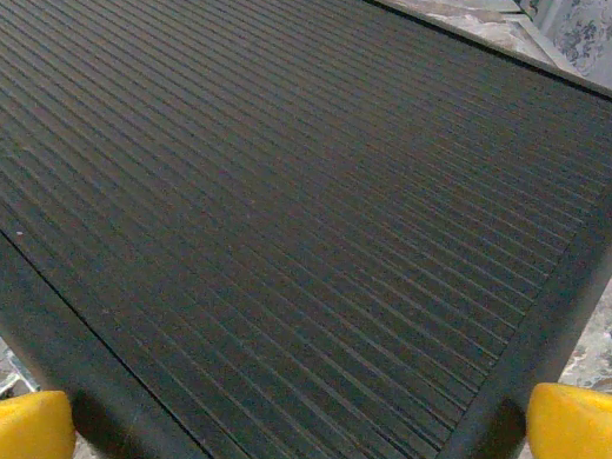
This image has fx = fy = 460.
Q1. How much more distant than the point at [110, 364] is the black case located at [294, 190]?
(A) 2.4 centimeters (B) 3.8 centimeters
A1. (B) 3.8 centimeters

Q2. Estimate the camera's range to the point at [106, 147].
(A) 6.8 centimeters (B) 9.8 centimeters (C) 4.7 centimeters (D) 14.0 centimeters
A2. (D) 14.0 centimeters

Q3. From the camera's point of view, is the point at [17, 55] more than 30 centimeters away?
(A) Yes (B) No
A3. (B) No

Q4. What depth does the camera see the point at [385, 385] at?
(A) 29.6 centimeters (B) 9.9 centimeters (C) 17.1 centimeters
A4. (B) 9.9 centimeters

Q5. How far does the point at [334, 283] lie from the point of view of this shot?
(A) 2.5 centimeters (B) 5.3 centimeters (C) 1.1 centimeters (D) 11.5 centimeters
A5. (D) 11.5 centimeters

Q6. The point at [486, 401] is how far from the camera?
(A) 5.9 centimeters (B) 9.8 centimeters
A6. (B) 9.8 centimeters

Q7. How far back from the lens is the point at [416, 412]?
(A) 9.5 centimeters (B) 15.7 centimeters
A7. (A) 9.5 centimeters

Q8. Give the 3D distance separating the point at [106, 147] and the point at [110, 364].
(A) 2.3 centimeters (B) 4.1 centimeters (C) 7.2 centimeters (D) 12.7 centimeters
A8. (C) 7.2 centimeters

